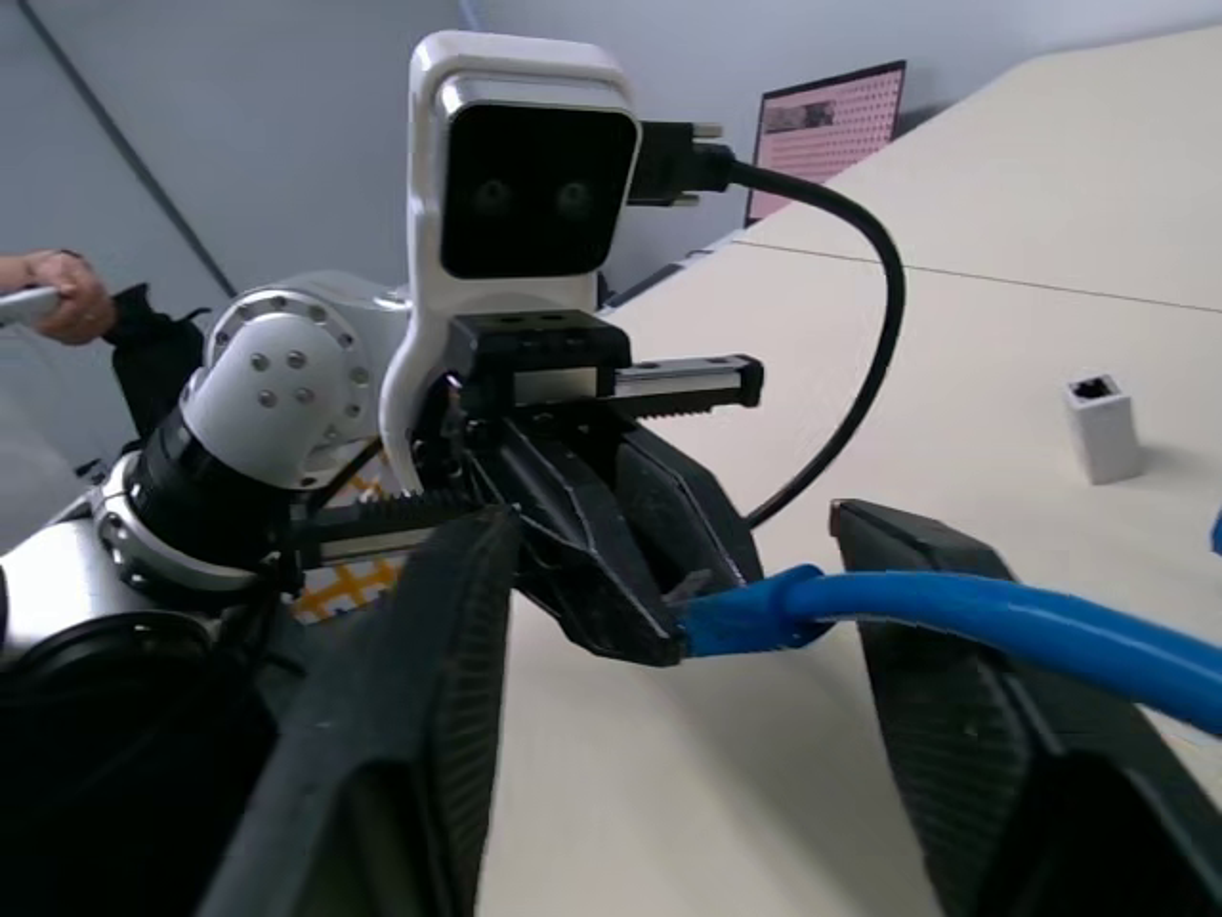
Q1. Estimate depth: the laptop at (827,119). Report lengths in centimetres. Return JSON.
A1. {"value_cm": 89.7}

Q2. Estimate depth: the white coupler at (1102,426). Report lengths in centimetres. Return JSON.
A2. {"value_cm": 24.5}

